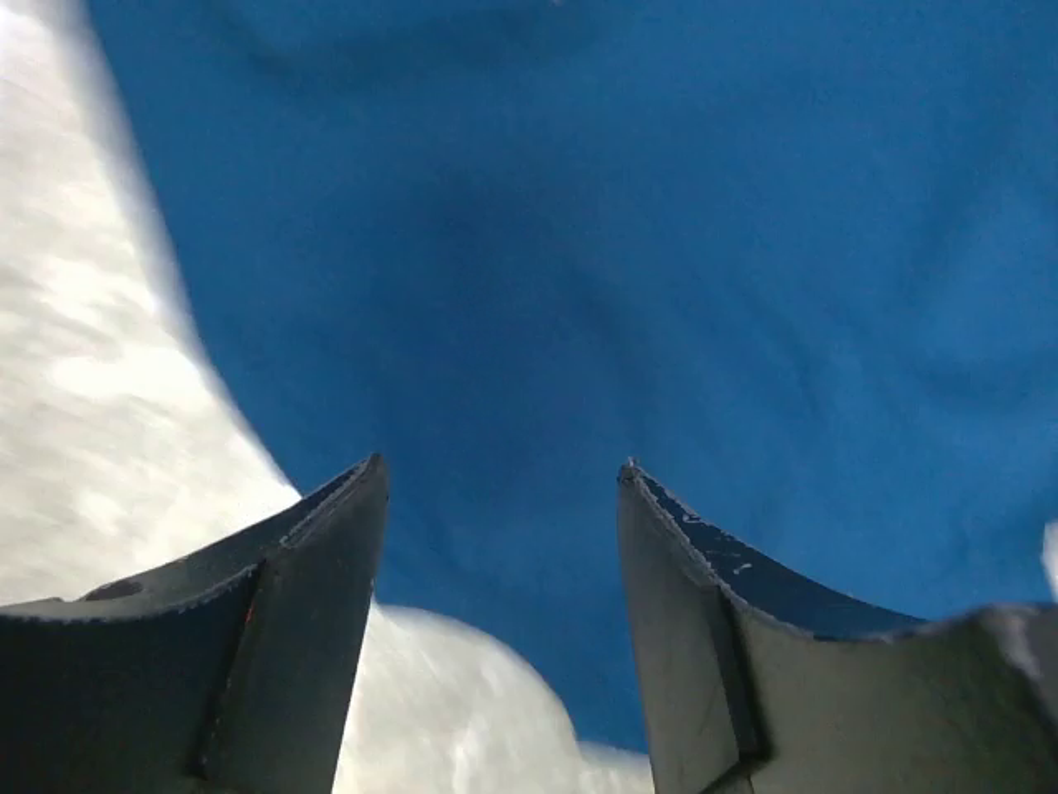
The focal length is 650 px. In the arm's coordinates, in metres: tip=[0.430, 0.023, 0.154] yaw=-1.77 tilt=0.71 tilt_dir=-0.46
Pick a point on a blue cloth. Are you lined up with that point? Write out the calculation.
Blue cloth: at (513, 247)
Going straight down, the gripper lands at: (446, 378)
Gap right in the picture ≈ 0.029 m
Gap up in the picture ≈ 0.057 m
Picture right, in the arm's axes = (cos(yaw), sin(yaw)) = (cos(-1.77), sin(-1.77)) = (-0.198, -0.980)
Picture up, in the arm's axes = (-sin(yaw), cos(yaw)) = (0.980, -0.198)
Move = gap right * picture right + gap up * picture up = 0.029 * (-0.198, -0.980) + 0.057 * (0.980, -0.198) = (0.050, -0.040) m
Goal = tip + move = (0.430, 0.023) + (0.050, -0.040) = (0.480, -0.017) m
Distance to move = sqrt(0.050^2 + (-0.040)^2) = 0.064 m
Lined up (within 0.02 m)? 0.064 >= 0.02, so no
